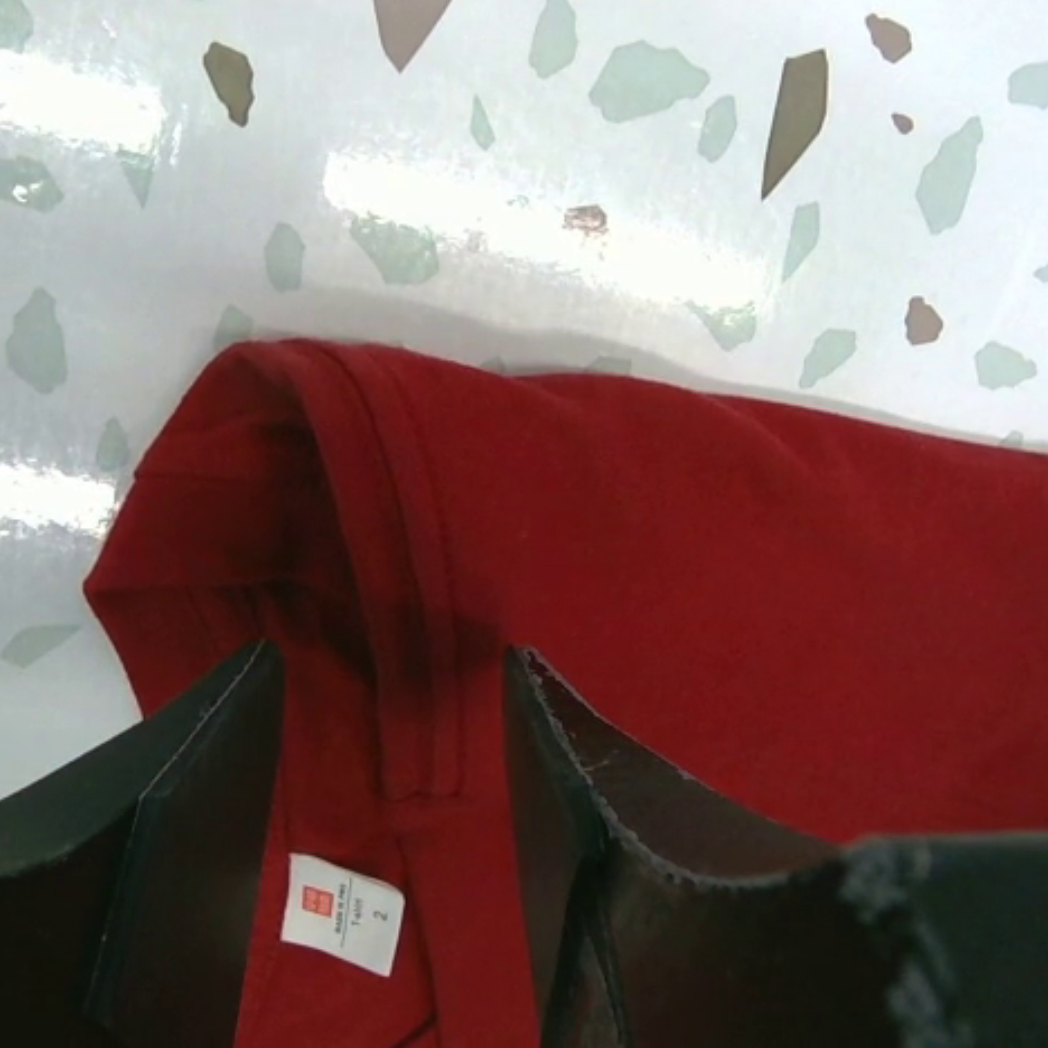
teleop here, will the white neck label fit between the pads at 50 mm open?
yes
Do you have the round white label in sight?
no
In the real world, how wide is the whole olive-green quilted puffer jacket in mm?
I'd need a view that shows the whole olive-green quilted puffer jacket, and this one doesn't.
